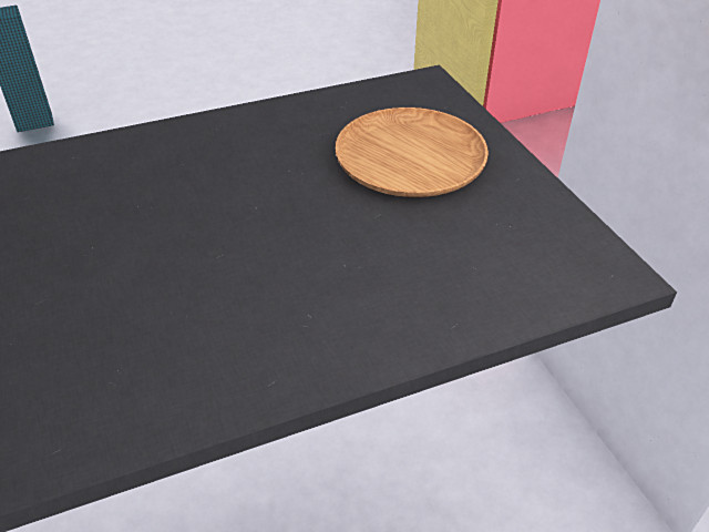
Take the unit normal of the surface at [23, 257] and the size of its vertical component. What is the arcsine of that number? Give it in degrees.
Approximately 90°.

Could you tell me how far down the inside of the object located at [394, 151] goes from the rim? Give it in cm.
Approximately 1.7 cm.

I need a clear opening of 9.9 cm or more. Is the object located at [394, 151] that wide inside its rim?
Yes.

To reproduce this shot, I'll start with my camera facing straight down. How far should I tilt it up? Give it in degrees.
Approximately 47°.

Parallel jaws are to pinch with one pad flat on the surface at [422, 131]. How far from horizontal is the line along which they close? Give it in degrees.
Approximately 90°.

